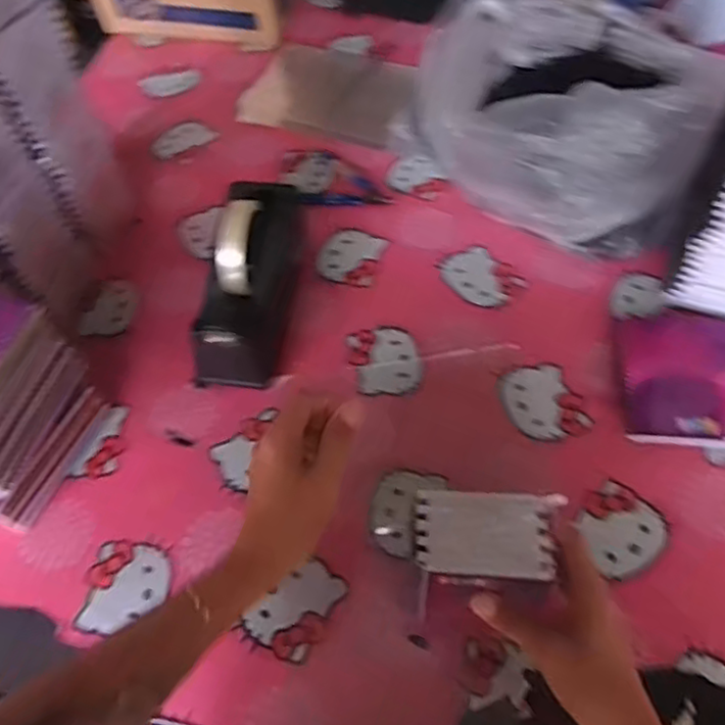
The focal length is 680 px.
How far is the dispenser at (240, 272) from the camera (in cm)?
69.7
